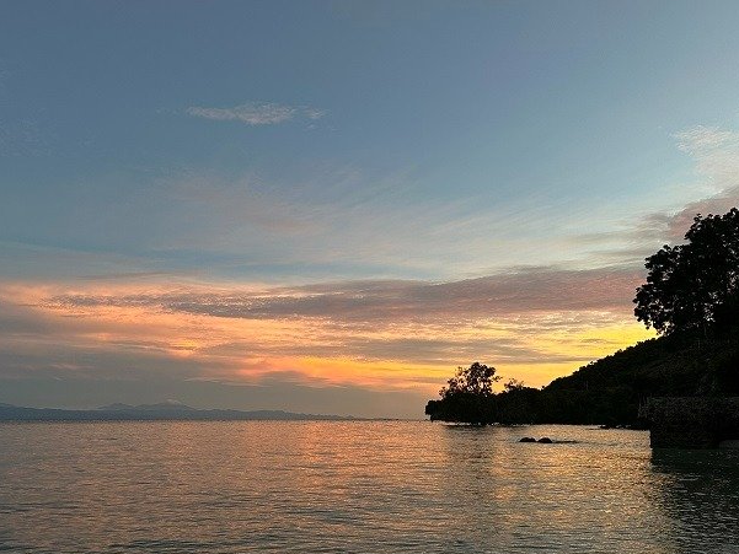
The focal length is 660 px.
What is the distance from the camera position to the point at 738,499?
35.8m

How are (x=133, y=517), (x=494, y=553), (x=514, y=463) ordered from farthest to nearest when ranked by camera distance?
(x=514, y=463) > (x=133, y=517) > (x=494, y=553)

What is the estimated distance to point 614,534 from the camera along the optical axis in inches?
1042

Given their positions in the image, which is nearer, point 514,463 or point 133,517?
point 133,517

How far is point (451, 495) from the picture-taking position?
39.9 metres

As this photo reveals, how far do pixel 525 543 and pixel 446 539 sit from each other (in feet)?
9.66

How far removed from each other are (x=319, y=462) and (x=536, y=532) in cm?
4711

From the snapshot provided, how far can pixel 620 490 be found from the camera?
136 ft

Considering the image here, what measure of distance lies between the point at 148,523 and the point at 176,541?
479cm

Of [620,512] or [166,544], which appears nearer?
[166,544]

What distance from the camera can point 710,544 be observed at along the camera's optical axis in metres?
23.9

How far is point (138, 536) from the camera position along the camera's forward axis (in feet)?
85.5

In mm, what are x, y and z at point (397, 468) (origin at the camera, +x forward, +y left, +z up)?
(62238, -2652, -18429)

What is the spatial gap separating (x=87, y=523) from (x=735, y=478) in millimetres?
42092

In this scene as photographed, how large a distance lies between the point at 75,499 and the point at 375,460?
42415 millimetres

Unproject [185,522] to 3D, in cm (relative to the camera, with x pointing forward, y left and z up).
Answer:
(2947, 855, -1142)

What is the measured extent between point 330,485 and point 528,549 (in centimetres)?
2466

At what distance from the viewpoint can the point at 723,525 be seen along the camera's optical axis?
27935 mm

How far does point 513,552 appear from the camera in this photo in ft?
75.4

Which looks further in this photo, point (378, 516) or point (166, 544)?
point (378, 516)

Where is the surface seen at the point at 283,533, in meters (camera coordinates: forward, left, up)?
(26.60, 3.58, -10.69)

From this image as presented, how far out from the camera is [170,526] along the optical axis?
2837 centimetres

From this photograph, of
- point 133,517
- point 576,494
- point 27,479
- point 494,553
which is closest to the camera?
point 494,553
